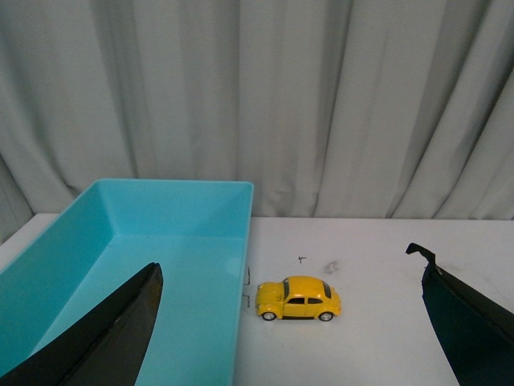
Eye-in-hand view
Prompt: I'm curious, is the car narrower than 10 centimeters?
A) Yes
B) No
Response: A)

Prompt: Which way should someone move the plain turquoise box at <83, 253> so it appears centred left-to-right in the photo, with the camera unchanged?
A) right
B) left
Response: A)

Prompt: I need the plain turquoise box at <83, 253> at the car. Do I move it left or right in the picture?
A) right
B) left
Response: A)

